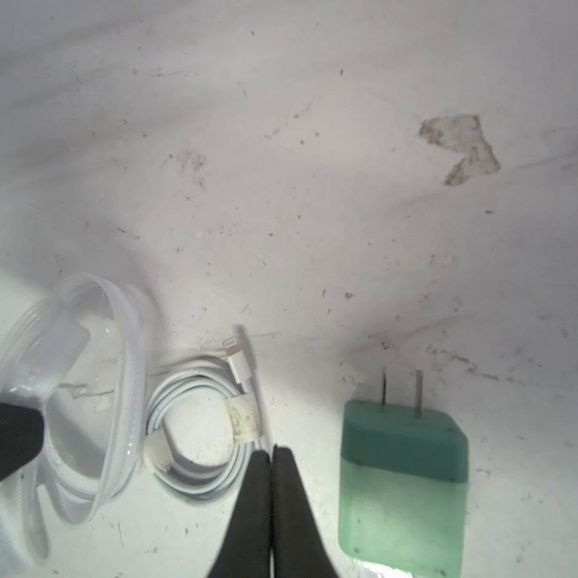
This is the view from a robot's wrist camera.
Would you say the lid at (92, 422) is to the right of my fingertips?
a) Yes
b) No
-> b) No
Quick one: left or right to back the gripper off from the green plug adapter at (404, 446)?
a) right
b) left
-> b) left
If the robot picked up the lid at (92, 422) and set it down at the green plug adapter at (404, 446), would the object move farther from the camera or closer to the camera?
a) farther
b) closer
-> b) closer
